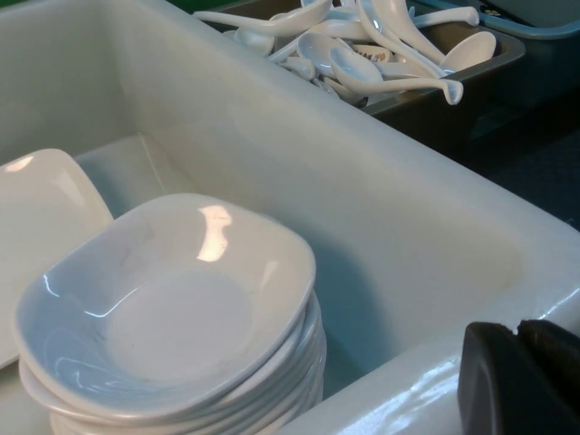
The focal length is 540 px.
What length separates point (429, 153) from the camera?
23.1cm

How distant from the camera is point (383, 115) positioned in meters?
0.383

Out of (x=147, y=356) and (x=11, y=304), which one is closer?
(x=147, y=356)

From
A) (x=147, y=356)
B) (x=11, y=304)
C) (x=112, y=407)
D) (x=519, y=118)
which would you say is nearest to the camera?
(x=112, y=407)

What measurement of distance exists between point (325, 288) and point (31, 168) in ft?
1.069

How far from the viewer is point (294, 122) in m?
0.287

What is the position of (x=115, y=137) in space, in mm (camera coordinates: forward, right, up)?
(564, -179, 82)

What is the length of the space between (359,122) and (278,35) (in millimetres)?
294

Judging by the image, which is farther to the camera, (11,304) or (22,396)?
(11,304)

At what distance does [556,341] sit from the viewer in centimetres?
10.4

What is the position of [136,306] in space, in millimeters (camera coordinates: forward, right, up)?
(272, -76, -44)

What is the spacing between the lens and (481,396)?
0.328 feet

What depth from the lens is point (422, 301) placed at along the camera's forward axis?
9.39 inches

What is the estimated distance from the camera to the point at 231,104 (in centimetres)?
35.2

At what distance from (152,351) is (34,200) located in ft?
0.992

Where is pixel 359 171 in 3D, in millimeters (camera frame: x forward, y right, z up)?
(247, 31, 21)

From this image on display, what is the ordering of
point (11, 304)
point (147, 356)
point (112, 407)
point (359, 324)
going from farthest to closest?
point (11, 304)
point (359, 324)
point (147, 356)
point (112, 407)

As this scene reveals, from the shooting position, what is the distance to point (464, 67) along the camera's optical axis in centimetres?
45.7

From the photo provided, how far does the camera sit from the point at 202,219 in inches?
11.61

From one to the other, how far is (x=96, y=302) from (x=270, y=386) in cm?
10.1

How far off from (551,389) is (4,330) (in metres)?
0.369

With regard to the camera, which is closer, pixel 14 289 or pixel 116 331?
pixel 116 331
